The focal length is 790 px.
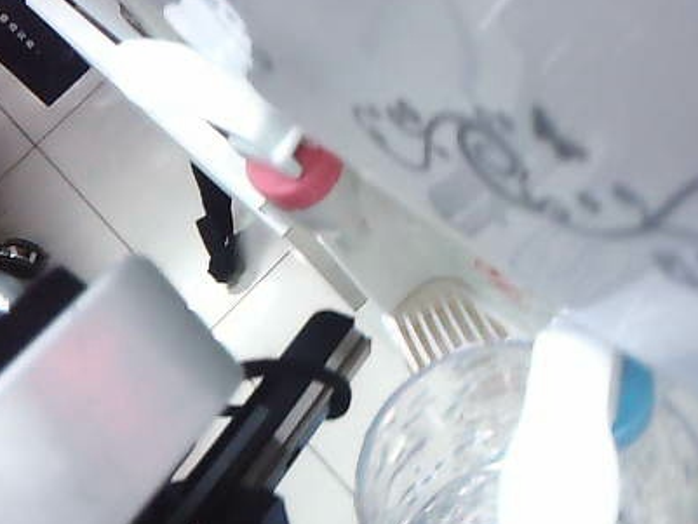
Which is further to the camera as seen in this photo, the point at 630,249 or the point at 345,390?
the point at 345,390

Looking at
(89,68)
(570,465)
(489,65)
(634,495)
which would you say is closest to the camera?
(489,65)

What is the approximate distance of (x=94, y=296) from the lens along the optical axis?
99mm

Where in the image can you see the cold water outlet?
(625, 401)

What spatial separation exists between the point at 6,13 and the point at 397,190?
1.548m

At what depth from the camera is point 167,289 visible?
105mm

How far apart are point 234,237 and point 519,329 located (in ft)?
3.134

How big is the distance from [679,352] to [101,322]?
7.3 centimetres

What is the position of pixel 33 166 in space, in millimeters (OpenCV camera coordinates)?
(-595, -179, 1584)

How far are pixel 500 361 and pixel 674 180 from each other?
128mm

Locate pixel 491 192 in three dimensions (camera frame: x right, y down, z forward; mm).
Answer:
(19, -10, 107)

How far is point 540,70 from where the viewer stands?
2.92 inches

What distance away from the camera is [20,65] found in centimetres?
156.7

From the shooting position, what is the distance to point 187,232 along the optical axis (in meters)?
1.360

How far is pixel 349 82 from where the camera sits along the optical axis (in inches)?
4.61

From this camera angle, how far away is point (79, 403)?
9.3 cm

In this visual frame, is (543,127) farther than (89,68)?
No

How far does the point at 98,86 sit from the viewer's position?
5.316 ft
